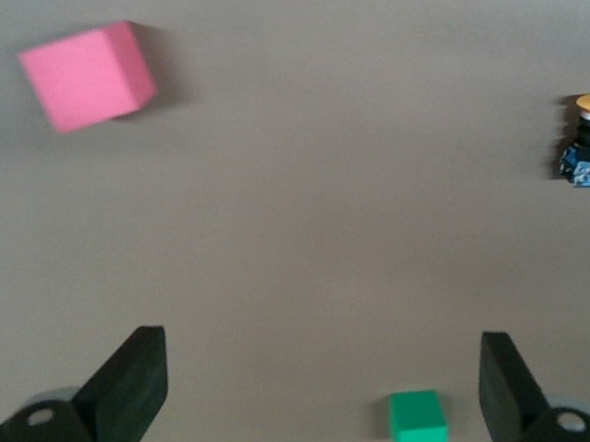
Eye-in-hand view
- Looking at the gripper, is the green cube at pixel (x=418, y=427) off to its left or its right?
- right
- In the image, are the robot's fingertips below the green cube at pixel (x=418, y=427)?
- no
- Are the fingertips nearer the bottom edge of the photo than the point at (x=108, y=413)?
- no
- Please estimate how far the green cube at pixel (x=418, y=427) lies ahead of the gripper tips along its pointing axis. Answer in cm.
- 34.0 cm
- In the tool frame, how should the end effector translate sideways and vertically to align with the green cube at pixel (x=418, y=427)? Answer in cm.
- right 7.0 cm and down 23.3 cm
